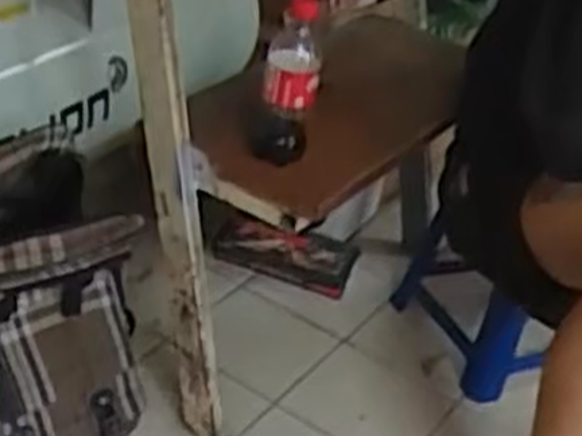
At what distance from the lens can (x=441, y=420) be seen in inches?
56.72

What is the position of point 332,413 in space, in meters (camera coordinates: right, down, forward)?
(0.054, 0.260, 1.392)

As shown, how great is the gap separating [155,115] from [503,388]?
675mm

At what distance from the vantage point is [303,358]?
4.901ft

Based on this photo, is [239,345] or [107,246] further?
[239,345]

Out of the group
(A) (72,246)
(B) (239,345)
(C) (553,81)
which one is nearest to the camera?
(A) (72,246)

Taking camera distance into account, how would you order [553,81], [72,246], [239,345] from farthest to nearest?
[239,345], [553,81], [72,246]

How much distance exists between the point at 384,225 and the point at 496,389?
1.234 feet

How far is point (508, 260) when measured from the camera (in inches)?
52.28

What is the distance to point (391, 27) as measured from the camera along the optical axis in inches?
58.87

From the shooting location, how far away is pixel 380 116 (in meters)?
1.319

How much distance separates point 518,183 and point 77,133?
53.2 cm

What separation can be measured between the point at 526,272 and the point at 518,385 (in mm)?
265

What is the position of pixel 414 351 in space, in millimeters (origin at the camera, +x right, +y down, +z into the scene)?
(181, 198, 1556)

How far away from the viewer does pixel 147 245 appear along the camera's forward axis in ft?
5.125

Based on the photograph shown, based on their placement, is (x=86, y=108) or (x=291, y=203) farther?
(x=86, y=108)

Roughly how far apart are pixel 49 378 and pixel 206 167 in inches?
11.82

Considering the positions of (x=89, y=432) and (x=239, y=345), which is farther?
(x=239, y=345)

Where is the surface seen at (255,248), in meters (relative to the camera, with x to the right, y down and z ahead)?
(-0.055, 0.047, 1.611)

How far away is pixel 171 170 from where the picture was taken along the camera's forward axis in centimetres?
115.8

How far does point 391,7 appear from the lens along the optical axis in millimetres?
1577

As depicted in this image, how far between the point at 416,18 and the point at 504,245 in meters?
0.385

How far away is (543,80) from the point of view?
120.4 cm
